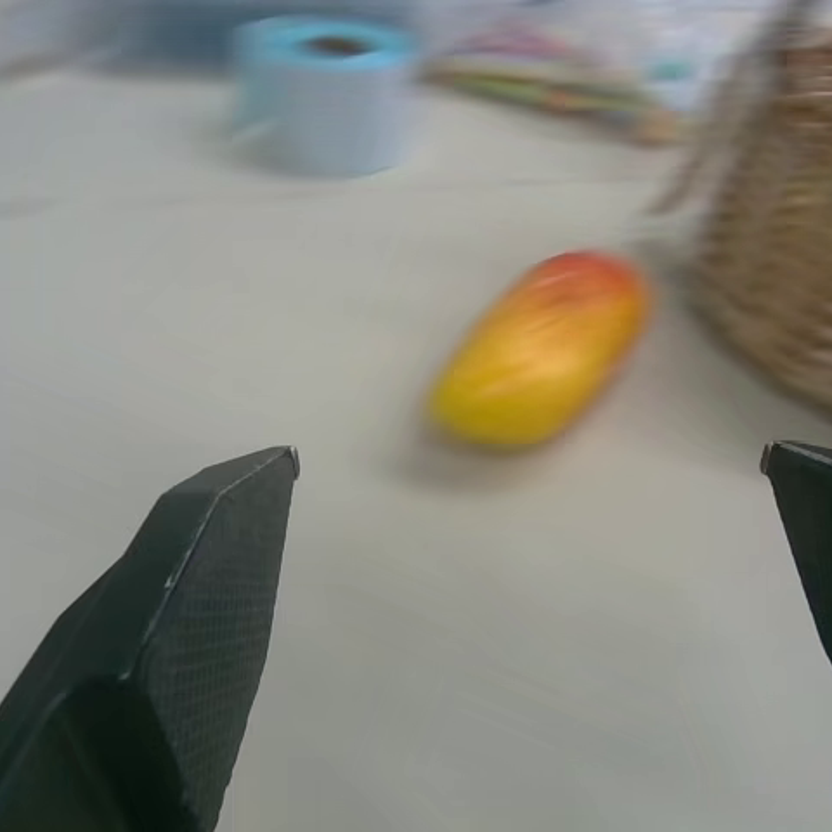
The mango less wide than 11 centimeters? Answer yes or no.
yes

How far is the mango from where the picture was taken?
approximately 23.9 centimeters

